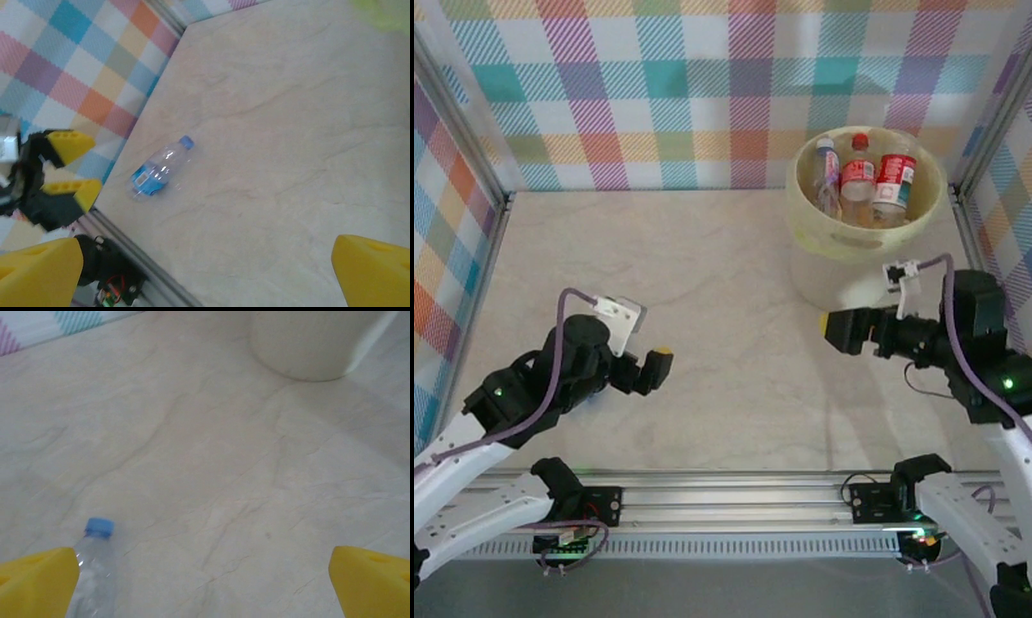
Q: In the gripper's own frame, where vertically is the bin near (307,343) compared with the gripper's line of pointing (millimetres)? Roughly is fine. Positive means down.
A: -73
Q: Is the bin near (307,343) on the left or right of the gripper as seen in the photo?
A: right
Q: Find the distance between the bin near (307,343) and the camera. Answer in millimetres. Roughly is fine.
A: 382
